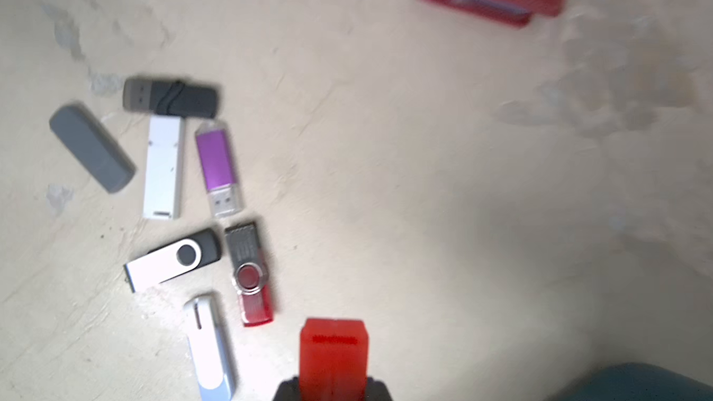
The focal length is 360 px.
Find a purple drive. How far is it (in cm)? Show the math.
Position in the image: (212, 141)
Opposite edges: (209, 130), (228, 215)
Size in the image = sqrt((228 - 209)**2 + (215 - 130)**2) = 87 px
Actual size ~ 4.9 cm
Depth = focal length * actual size / size in the image = 360 * 4.9 / 87 = 20.3 cm
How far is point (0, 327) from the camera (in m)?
0.216
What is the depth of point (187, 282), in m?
0.216
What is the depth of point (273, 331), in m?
0.214
